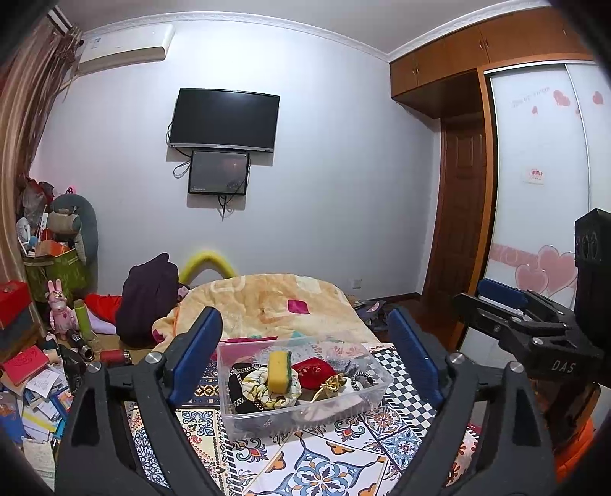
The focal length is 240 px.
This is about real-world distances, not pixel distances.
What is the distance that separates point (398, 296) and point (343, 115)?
73.67 inches

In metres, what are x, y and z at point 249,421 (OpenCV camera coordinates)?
(-0.071, 0.222, 0.230)

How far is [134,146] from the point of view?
1204 millimetres

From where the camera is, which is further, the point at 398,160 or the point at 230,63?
the point at 398,160

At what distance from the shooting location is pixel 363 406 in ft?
1.000

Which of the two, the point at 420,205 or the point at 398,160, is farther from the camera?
the point at 420,205

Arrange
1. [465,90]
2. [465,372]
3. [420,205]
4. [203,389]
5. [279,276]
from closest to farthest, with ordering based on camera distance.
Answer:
1. [465,372]
2. [203,389]
3. [279,276]
4. [465,90]
5. [420,205]

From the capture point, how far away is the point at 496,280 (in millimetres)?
1062

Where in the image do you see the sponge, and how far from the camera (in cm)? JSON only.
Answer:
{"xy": [280, 371], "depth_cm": 27.4}

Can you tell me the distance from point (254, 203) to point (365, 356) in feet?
4.670

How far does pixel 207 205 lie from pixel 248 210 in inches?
11.63

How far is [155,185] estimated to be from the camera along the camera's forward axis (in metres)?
1.334

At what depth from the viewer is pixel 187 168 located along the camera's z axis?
1.397 meters

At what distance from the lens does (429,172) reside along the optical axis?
85.28 inches

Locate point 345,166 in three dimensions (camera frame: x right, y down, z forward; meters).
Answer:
(0.313, -0.653, 1.807)

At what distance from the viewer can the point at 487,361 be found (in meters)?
1.012

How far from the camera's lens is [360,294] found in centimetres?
216.0

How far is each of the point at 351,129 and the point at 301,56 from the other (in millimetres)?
777
